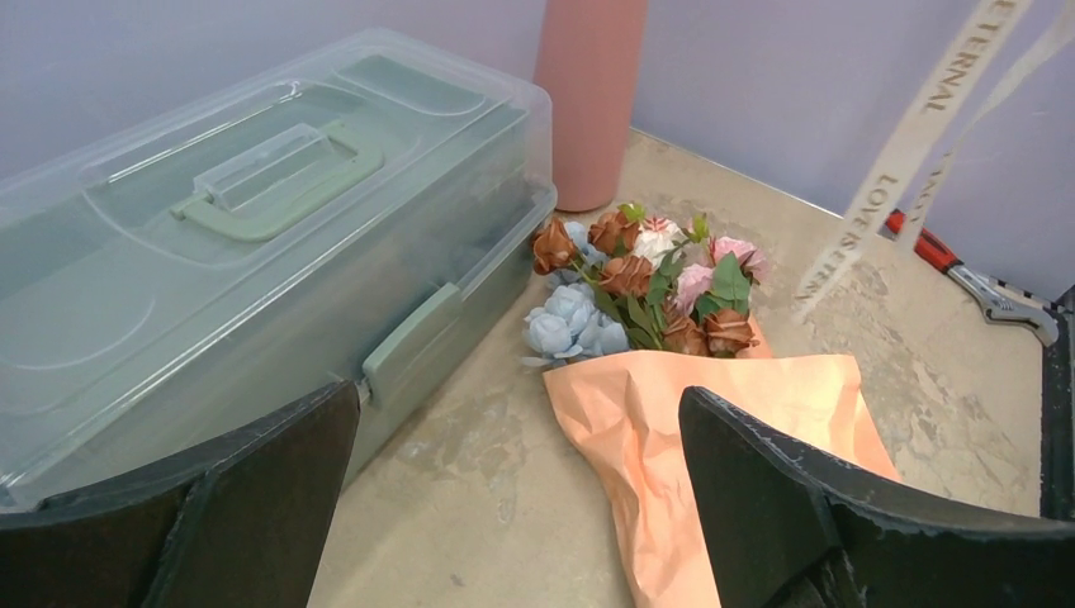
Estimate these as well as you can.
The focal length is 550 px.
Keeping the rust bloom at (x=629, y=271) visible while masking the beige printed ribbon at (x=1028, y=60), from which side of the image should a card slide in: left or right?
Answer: Right.
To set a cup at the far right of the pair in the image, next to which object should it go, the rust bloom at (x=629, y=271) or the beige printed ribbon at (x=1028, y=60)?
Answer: The beige printed ribbon.
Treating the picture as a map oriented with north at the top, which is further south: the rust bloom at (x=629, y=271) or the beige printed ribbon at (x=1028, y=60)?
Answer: The rust bloom.
